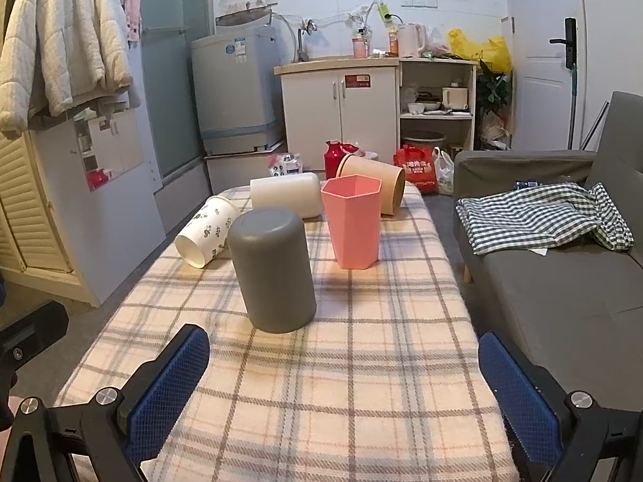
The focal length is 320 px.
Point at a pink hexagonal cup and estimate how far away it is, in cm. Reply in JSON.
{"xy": [350, 198], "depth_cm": 32.2}
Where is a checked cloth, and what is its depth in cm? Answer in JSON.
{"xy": [542, 215], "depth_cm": 79.5}
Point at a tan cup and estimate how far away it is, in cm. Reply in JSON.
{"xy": [391, 175], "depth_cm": 45.4}
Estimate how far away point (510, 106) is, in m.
1.90
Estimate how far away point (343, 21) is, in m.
1.91
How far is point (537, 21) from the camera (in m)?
1.28
